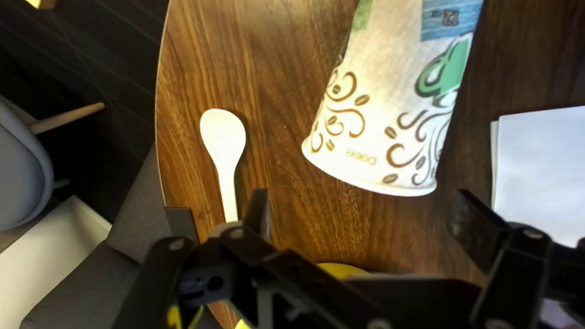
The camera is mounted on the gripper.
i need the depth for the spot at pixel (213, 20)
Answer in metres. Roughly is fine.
0.24

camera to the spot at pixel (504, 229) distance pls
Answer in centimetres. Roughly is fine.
12

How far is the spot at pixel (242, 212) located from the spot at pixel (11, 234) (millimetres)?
1743

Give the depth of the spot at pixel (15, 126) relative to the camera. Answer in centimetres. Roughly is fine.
112

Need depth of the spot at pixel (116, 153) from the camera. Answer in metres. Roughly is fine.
1.61

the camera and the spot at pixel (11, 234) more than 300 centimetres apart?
No.

